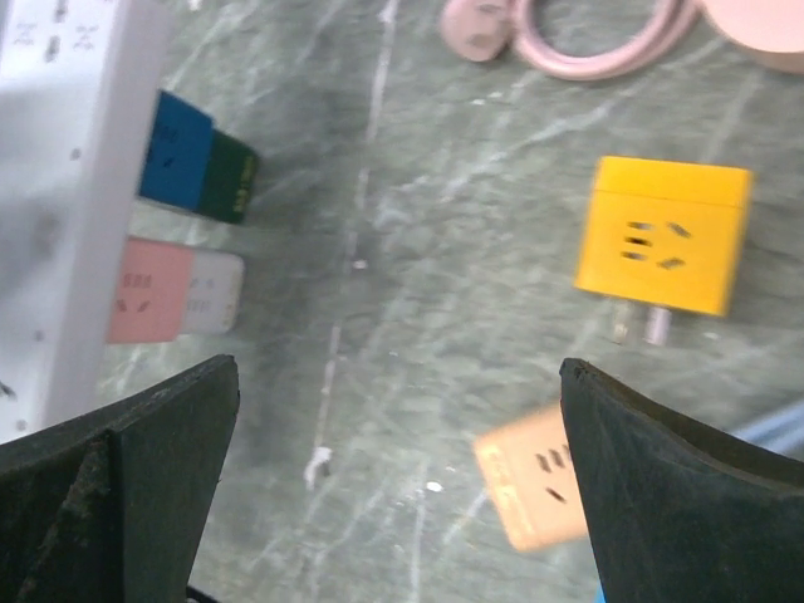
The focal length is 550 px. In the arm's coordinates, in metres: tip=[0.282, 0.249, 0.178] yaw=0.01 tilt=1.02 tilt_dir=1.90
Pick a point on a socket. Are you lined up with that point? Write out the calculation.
Socket: at (520, 452)
Spot straight below the gripper: (550, 352)
Offset right in the picture ≈ 0.001 m
Offset up in the picture ≈ -0.044 m
Picture right, in the arm's axes = (cos(yaw), sin(yaw)) = (cos(0.01), sin(0.01)) = (1.000, 0.010)
Picture up, in the arm's axes = (-sin(yaw), cos(yaw)) = (-0.010, 1.000)
Move = offset right × picture right + offset up × picture up = 0.001 × (1.000, 0.010) + (-0.044) × (-0.010, 1.000) = (0.001, -0.044) m
New position = tip + move = (0.282, 0.249) + (0.001, -0.044) = (0.283, 0.205) m
Length of the move = √(0.001² + (-0.044)²) = 0.044 m
Lined up (within 0.02 m)? 0.044 ≥ 0.02, so no
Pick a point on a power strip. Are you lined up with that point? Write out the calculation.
Power strip: at (77, 74)
Spot straight below the gripper: (550, 352)
Offset right in the picture ≈ -0.172 m
Offset up in the picture ≈ 0.127 m
Picture right, in the arm's axes = (cos(yaw), sin(yaw)) = (cos(0.01), sin(0.01)) = (1.000, 0.010)
Picture up, in the arm's axes = (-sin(yaw), cos(yaw)) = (-0.010, 1.000)
Move = offset right × picture right + offset up × picture up = -0.172 × (1.000, 0.010) + 0.127 × (-0.010, 1.000) = (-0.173, 0.125) m
New position = tip + move = (0.282, 0.249) + (-0.173, 0.125) = (0.109, 0.374) m
Length of the move = √((-0.173)² + 0.125²) = 0.213 m
Lined up (within 0.02 m)? 0.213 ≥ 0.02, so no
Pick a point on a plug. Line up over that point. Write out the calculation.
Plug: at (158, 263)
Spot straight below the gripper: (550, 352)
Offset right in the picture ≈ -0.199 m
Offset up in the picture ≈ 0.051 m
Picture right, in the arm's axes = (cos(yaw), sin(yaw)) = (cos(0.01), sin(0.01)) = (1.000, 0.010)
Picture up, in the arm's axes = (-sin(yaw), cos(yaw)) = (-0.010, 1.000)
Move = offset right × picture right + offset up × picture up = -0.199 × (1.000, 0.010) + 0.051 × (-0.010, 1.000) = (-0.200, 0.049) m
New position = tip + move = (0.282, 0.249) + (-0.200, 0.049) = (0.082, 0.298) m
Length of the move = √((-0.200)² + 0.049²) = 0.206 m
Lined up to begin with (within 0.02 m)? 0.206 ≥ 0.02, so no
